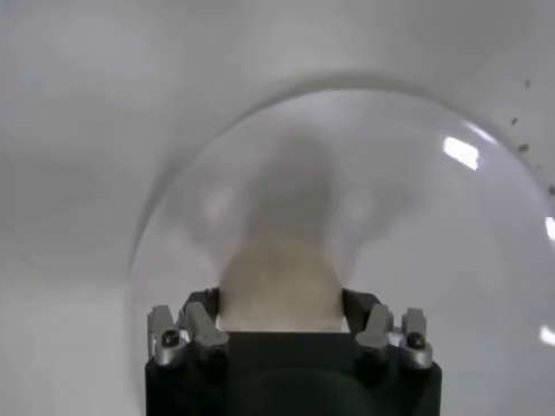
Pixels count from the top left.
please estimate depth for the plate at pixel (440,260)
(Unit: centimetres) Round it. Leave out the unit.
28
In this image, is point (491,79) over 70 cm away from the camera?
no
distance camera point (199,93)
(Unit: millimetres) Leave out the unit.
269
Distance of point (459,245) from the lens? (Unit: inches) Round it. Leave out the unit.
11
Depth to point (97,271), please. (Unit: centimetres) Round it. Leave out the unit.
26
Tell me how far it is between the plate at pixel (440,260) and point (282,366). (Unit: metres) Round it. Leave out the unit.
0.19
